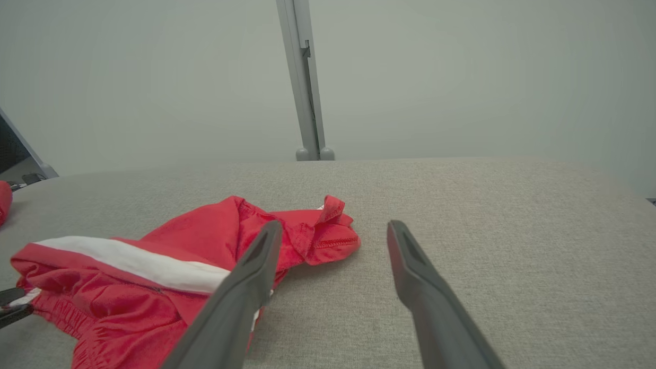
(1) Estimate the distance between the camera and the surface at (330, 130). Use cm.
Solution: About 72.0 cm.
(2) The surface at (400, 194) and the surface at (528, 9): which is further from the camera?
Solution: My answer is the surface at (528, 9).
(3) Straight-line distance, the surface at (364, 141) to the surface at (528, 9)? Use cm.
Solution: I get 42.8 cm.
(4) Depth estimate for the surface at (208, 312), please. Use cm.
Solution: Around 6.3 cm.
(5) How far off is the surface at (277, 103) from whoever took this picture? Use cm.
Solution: That's 69.9 cm.
